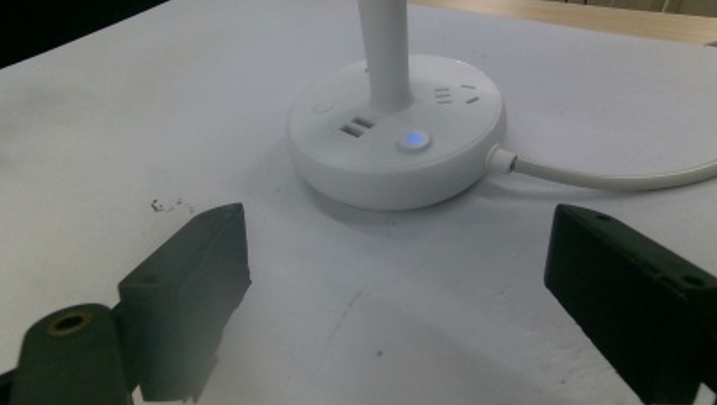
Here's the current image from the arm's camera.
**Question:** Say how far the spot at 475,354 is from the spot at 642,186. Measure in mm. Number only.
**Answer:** 113

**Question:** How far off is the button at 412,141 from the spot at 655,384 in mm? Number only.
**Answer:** 127

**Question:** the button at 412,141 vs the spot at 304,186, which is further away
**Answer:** spot at 304,186

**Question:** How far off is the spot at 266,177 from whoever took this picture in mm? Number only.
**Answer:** 224

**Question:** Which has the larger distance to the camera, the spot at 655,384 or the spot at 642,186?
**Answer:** spot at 642,186

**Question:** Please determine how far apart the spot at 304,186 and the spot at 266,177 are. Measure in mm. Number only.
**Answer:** 26

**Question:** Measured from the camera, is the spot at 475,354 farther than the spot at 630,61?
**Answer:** No.

